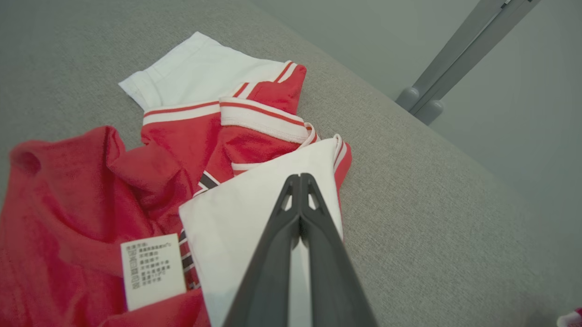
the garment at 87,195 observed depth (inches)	4
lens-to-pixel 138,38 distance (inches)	9
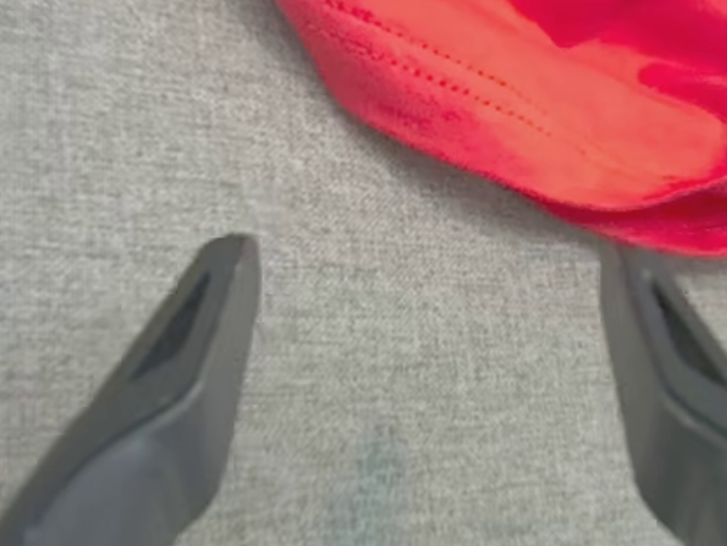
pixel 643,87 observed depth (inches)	7
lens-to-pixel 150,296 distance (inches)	5
